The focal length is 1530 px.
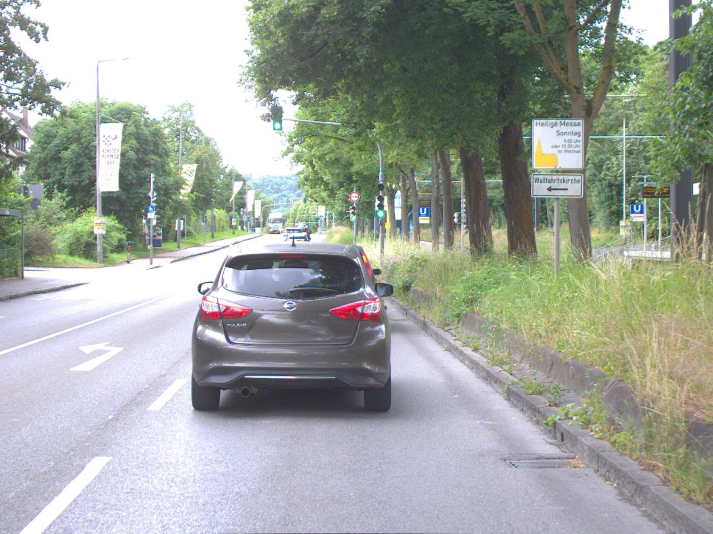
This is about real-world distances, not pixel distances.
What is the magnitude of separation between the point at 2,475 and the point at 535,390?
19.5 ft

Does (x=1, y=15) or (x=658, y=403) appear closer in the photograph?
(x=658, y=403)

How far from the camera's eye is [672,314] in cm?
1315

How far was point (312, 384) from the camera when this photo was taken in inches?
492

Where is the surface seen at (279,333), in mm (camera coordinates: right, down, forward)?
(-632, 541, 12580)

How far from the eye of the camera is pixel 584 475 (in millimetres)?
10192

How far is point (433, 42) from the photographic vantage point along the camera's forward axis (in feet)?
98.2

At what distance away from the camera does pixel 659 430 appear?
9.06 metres

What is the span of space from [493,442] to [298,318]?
1962mm

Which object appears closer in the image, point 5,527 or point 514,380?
point 5,527

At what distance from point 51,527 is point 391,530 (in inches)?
71.2

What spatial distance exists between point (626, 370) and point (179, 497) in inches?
185

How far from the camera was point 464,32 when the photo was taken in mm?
29475

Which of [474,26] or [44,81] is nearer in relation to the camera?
[474,26]

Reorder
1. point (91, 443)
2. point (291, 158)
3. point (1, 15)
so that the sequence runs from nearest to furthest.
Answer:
point (91, 443), point (1, 15), point (291, 158)

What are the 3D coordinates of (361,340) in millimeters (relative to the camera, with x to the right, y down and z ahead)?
(42, 610, 12715)

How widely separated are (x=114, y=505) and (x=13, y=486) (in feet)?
2.94

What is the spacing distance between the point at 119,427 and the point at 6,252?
136 feet

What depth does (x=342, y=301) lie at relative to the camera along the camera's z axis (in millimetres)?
12802

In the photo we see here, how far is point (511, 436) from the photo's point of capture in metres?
12.1

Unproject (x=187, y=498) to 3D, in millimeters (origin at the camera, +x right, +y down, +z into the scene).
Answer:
(-1001, 1363, 9025)

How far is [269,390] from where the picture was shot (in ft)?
41.4

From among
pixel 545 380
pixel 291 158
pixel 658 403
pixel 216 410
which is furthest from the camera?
pixel 291 158
